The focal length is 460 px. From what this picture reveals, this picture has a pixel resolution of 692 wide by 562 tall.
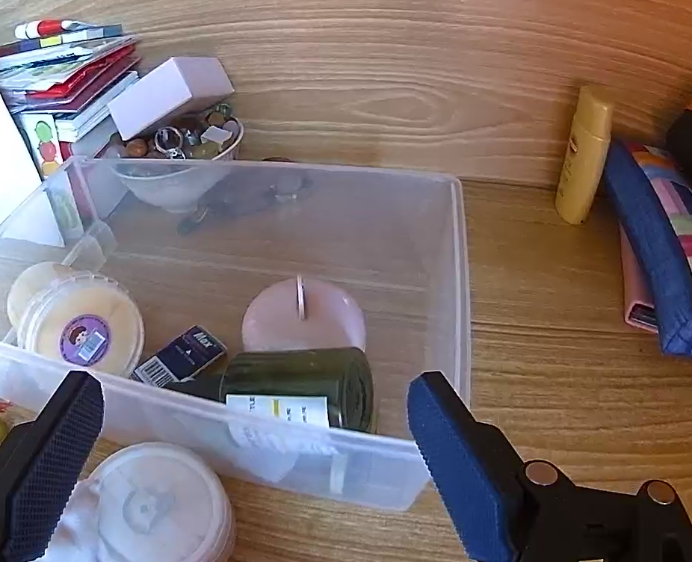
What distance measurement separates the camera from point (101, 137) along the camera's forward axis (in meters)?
0.307

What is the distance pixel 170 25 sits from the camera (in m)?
0.316

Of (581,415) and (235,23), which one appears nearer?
(581,415)

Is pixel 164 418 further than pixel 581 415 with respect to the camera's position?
No

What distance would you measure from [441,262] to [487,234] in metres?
0.094

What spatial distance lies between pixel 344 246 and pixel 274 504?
162 mm

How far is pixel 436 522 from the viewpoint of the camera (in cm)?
18.5

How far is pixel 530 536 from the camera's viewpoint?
0.209ft

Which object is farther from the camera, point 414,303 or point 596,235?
point 596,235

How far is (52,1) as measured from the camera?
0.971ft

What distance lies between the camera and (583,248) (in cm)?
31.4

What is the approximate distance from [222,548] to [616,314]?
0.265 metres

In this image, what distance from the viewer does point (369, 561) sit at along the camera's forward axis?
0.564ft

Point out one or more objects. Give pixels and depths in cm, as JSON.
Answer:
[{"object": "small dark box", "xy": [182, 354], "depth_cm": 23.7}, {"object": "green jar", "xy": [306, 388], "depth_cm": 16.2}, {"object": "white round lid", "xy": [160, 515], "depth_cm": 15.6}, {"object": "pink round case", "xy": [302, 313], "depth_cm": 20.8}, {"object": "cream tub", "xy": [81, 328], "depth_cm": 19.6}]

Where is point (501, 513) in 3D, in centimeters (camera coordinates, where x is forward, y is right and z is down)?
(7.0, 2.9, 4.0)

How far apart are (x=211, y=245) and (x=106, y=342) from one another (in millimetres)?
123

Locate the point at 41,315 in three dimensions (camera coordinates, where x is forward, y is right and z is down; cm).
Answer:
(17.8, -13.7, 1.8)

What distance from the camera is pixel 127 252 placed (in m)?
0.313
